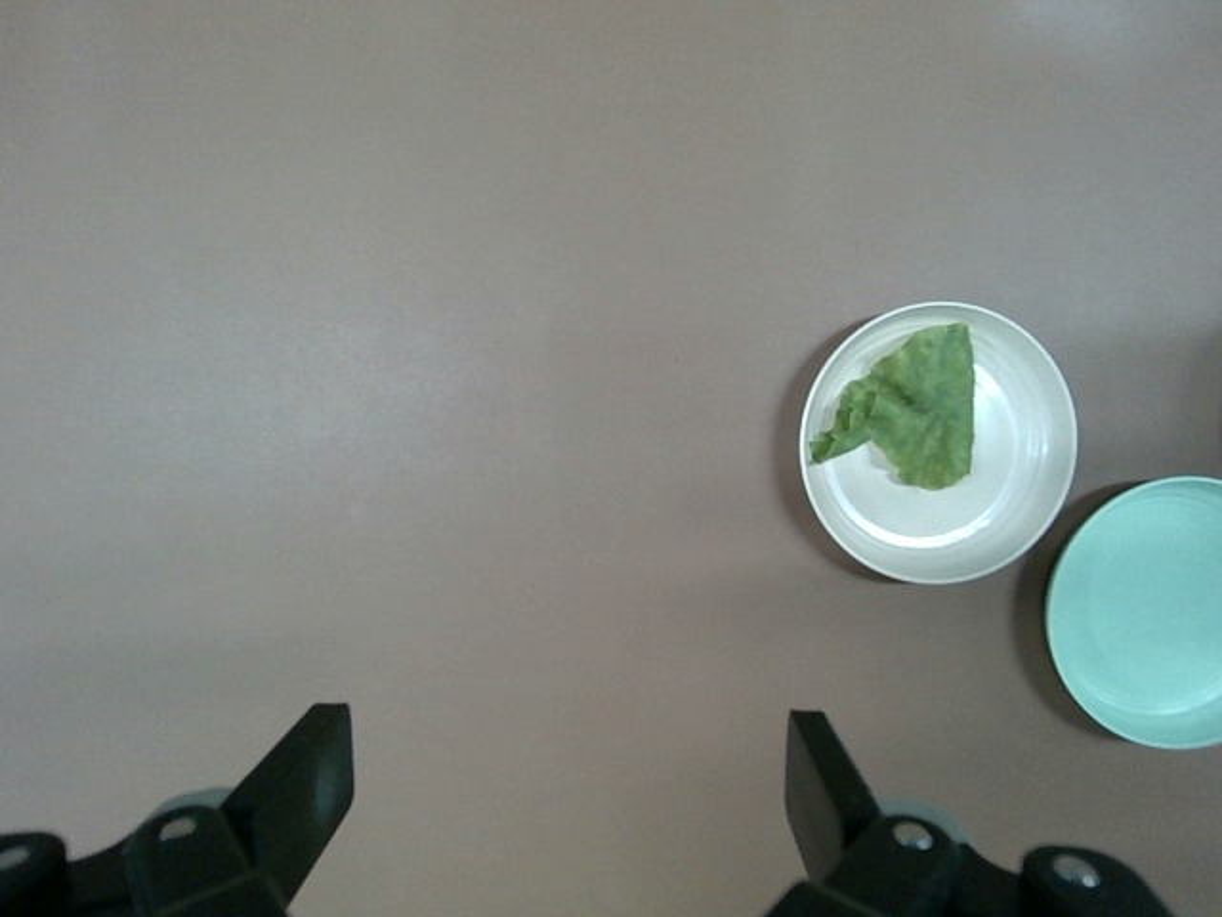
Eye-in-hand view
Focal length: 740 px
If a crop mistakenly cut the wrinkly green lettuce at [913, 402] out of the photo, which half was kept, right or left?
left
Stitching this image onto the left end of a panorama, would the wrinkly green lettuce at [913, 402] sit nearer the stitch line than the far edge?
yes
